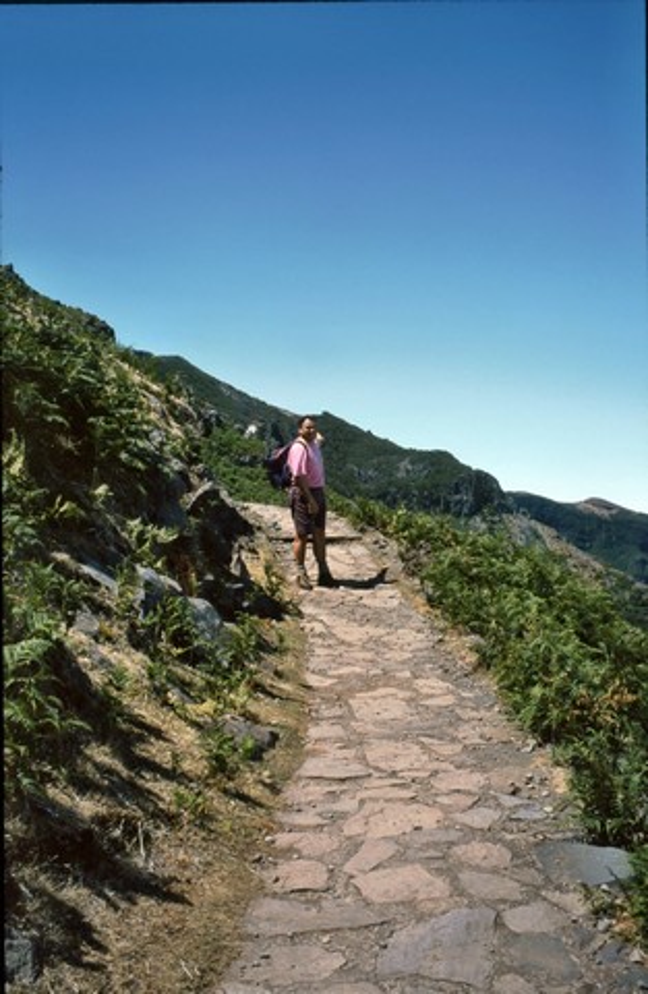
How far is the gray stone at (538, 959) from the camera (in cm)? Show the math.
Opposite edges: (507, 945), (579, 969)
Actual size ≈ 37.4 cm
Apparent size = sqrt((579 - 507)^2 + (969 - 945)^2) = 76 px
Focal length ≈ 850 px
Depth = focal length * actual size / apparent size = 850 * 37.4 / 76 = 418.3 cm
